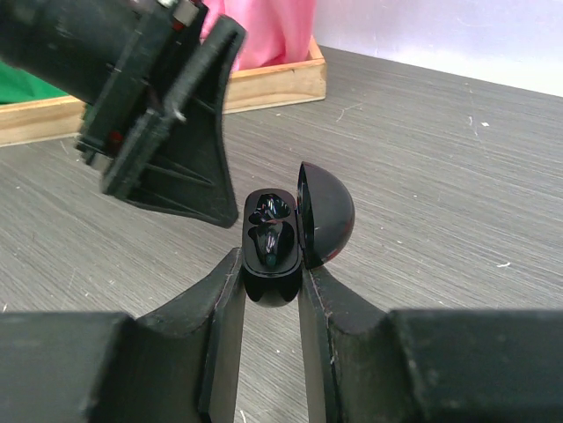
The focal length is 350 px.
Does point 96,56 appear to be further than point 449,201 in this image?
No

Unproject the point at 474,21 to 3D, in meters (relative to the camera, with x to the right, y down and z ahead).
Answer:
(0.275, -0.269, 0.475)

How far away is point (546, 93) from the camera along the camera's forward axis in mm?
455

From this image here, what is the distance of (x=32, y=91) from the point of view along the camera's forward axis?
0.520 meters

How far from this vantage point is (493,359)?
1.21 inches

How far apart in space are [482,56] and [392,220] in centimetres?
33.9

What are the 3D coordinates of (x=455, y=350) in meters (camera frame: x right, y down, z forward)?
(0.016, 0.012, 0.031)

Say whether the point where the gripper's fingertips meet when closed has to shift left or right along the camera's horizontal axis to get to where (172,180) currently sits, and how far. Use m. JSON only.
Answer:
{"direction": "left", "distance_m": 0.054}

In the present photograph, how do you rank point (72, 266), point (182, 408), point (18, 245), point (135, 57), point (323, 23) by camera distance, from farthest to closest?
1. point (323, 23)
2. point (18, 245)
3. point (72, 266)
4. point (135, 57)
5. point (182, 408)

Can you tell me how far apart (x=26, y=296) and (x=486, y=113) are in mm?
550

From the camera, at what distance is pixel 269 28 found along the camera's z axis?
1.387 ft

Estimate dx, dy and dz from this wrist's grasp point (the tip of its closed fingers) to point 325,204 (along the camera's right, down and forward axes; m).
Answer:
(0.018, -0.021, -0.037)

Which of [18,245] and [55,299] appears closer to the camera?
[55,299]

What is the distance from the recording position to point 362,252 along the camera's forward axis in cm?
31.5

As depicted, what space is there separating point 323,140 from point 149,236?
230 mm

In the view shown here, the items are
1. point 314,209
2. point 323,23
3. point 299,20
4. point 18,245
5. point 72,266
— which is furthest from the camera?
point 323,23

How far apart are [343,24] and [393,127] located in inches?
10.17

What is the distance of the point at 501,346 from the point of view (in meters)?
0.031

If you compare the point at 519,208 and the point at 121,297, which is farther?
the point at 519,208

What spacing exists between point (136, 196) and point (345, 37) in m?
0.543

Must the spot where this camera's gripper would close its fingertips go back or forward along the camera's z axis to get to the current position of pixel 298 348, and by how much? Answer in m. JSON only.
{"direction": "forward", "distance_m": 0.114}

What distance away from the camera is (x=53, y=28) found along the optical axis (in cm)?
14.2

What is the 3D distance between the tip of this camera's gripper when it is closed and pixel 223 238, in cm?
19.4

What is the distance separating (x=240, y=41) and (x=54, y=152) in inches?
16.21

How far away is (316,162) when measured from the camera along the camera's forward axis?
0.400 metres

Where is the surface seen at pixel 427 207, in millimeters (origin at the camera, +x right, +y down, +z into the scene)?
(151, -8, 344)

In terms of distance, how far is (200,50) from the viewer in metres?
0.148
